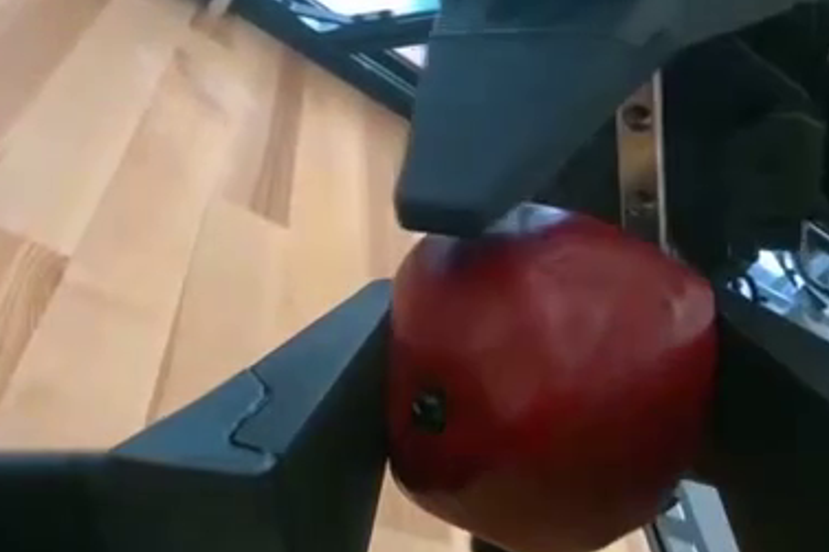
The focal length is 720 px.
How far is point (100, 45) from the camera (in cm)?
38.5
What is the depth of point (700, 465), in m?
0.10
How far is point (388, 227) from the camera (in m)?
0.45
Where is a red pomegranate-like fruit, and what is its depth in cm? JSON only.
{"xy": [553, 346], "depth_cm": 7.9}
